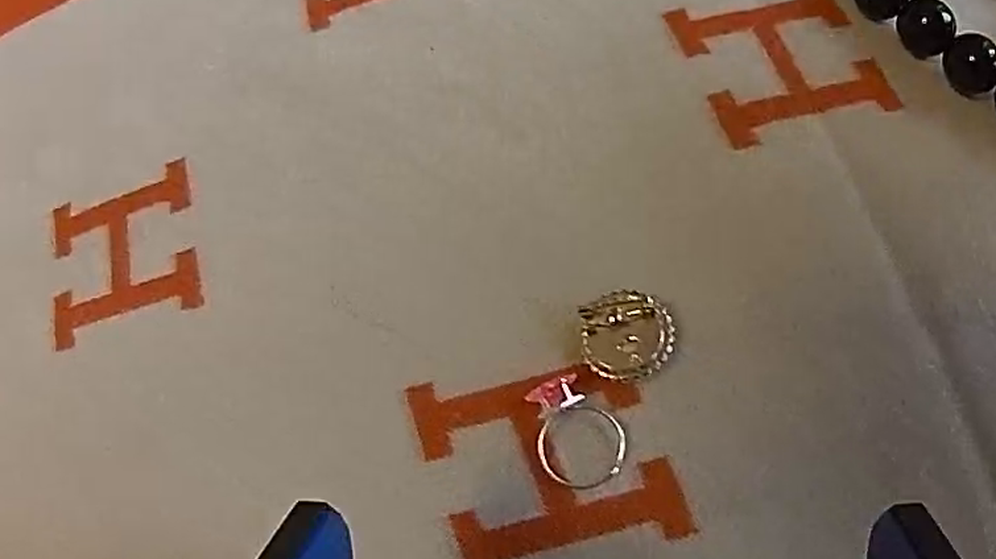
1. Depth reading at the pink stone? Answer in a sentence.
The distance from the camera to the pink stone is 6.3 inches.
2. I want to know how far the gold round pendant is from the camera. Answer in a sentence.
From the viewpoint of this photo, the gold round pendant is 6.4 inches away.
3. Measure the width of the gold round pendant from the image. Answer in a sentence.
For the gold round pendant, the width is 0.8 inches.
